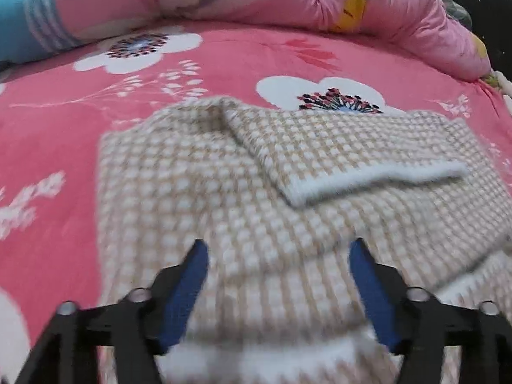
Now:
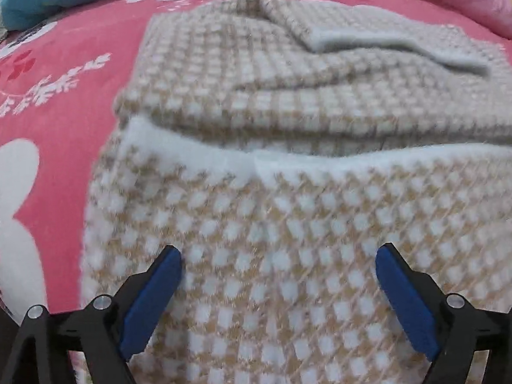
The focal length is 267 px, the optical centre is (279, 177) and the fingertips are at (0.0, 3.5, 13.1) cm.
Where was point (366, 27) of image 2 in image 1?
[344, 155]
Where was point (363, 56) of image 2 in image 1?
[347, 216]
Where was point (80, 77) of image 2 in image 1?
[36, 204]
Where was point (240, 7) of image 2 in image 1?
[201, 116]
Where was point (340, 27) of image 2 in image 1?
[317, 161]
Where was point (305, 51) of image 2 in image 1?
[284, 203]
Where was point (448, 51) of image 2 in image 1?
[424, 164]
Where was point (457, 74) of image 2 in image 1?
[431, 190]
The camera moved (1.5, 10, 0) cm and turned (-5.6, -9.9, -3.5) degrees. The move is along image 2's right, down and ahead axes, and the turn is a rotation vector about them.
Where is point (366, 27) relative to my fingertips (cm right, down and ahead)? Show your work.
Match in image 1: (344, 155)
Lens distortion: too large to triangulate
Depth by eye ≈ 20.0 cm
Right of the camera ≈ 7.7 cm
Down from the camera ≈ -13.3 cm
Offset = (right, down, depth) - fingertips = (7.7, -13.3, 20.0) - (0.0, 3.5, 13.1) = (7.7, -16.8, 6.9) cm
Between the fingers? no
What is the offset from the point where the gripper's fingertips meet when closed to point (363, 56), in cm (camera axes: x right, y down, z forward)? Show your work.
Match in image 1: (347, 216)
Lens distortion: too large to triangulate
Depth by eye ≈ 17.2 cm
Right of the camera ≈ 6.1 cm
Down from the camera ≈ -8.8 cm
Offset = (right, down, depth) - fingertips = (6.1, -8.8, 17.2) - (0.0, 3.5, 13.1) = (6.1, -12.3, 4.1) cm
Between the fingers? no
